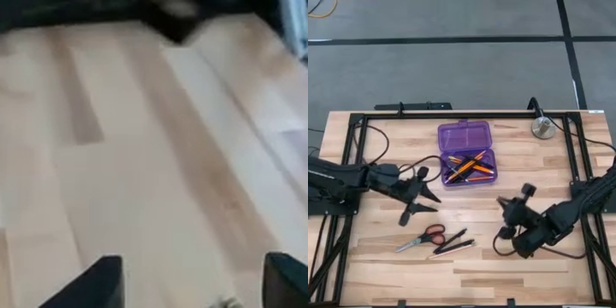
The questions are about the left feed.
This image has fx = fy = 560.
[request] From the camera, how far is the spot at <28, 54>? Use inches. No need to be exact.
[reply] around 22 inches
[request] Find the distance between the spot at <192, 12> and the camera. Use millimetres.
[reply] around 305 millimetres
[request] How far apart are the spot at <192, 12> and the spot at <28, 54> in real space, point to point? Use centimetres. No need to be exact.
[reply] around 30 centimetres
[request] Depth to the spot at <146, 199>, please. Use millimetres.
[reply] around 403 millimetres
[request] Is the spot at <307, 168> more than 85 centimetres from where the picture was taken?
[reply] no
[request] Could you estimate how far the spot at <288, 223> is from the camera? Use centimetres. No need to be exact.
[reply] around 39 centimetres
